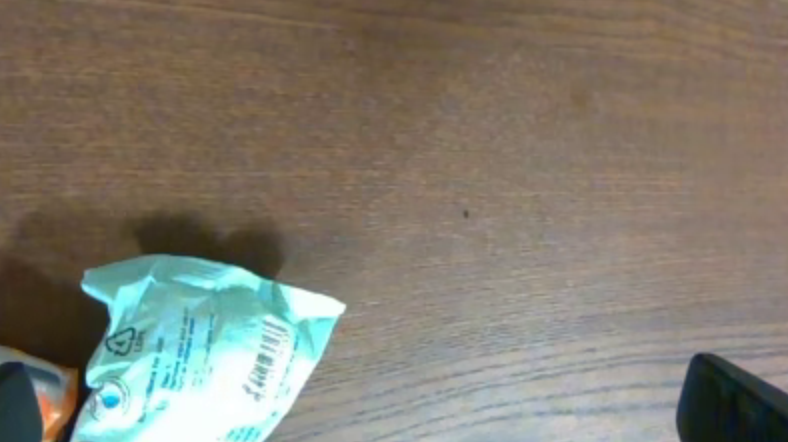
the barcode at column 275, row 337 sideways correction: Left: 2.7 cm
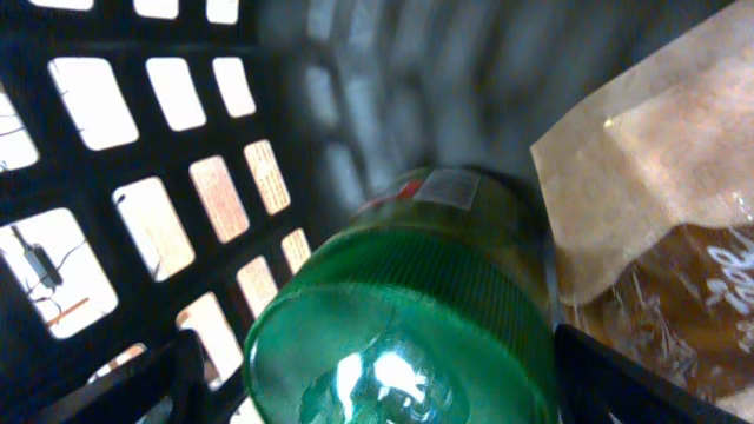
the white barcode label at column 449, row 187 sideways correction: Right: 2.1 cm
